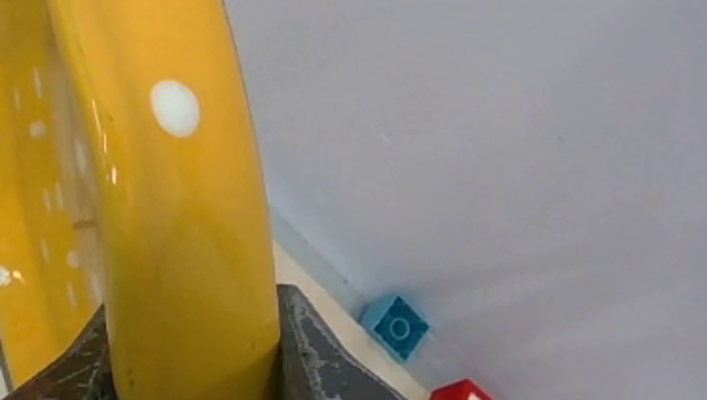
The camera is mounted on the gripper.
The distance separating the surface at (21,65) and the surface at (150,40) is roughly 0.155m.
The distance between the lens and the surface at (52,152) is 0.233m.
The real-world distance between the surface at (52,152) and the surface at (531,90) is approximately 0.264m.
